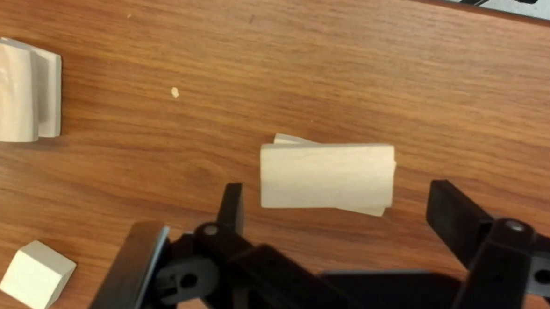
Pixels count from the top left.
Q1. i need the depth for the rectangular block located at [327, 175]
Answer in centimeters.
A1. The depth is 17.5 centimeters.

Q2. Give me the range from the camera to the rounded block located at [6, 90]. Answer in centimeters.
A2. Maybe 18.0 centimeters.

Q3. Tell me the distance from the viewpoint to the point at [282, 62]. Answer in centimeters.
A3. The depth is 19.7 centimeters.

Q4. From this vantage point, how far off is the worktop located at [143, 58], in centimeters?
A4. Around 20.2 centimeters.

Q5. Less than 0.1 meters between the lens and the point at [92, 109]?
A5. nope

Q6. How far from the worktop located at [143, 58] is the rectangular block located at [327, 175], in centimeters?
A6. My estimate is 12.6 centimeters.

